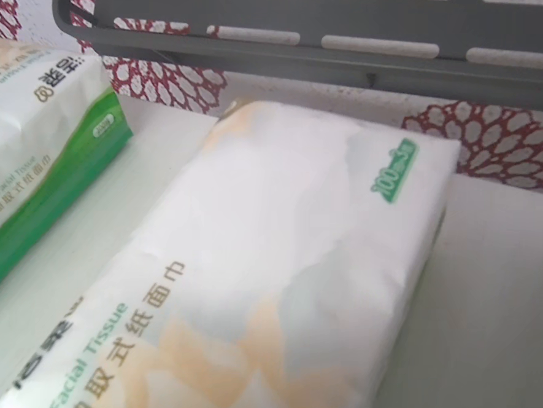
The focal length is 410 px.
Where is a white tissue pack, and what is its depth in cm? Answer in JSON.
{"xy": [204, 378], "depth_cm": 9.8}
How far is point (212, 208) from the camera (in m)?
0.128
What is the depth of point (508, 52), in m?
0.239
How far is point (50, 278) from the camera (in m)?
0.200
